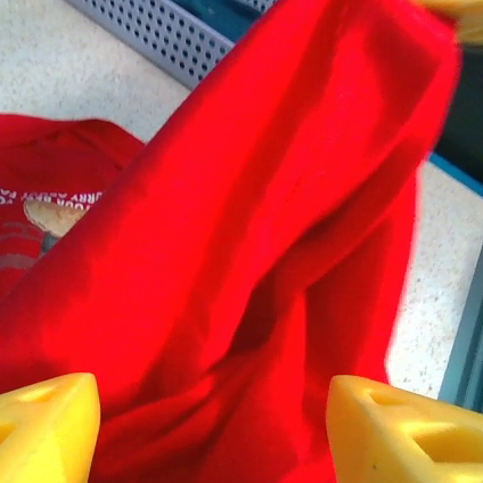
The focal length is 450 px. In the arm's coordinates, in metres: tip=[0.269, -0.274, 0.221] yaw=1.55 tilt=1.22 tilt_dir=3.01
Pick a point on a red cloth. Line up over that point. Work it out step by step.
Red cloth: pixel (232, 276)
Spot straight below the gripper: (176, 440)
Gap right in the picture ≈ 0.001 m
Gap up in the picture ≈ 0.025 m
Picture right, in the arm's axes = (cos(yaw), sin(yaw)) = (cos(1.55), sin(1.55)) = (0.021, 1.000)
Picture up, in the arm's axes = (-sin(yaw), cos(yaw)) = (-1.000, 0.021)
Move = gap right × picture right + gap up × picture up = 0.001 × (0.021, 1.000) + 0.025 × (-1.000, 0.021) = (-0.025, 0.002) m
Target = tip + move = (0.269, -0.274) + (-0.025, 0.002) = (0.244, -0.272) m
Distance to move = √((-0.025)² + 0.002²) = 0.025 m
Lined up before the move (within 0.02 m)? 0.025 ≥ 0.02, so no
